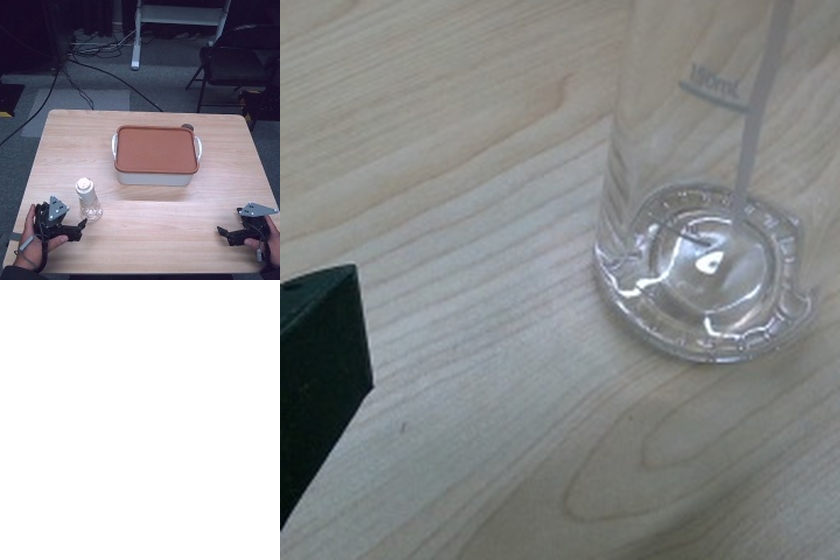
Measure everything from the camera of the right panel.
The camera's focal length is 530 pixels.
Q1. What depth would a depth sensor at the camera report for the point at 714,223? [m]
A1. 0.161 m.

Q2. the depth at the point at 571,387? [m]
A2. 0.139 m.

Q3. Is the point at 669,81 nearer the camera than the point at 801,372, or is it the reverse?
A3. The point at 801,372.

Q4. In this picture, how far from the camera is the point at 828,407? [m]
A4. 0.131 m.

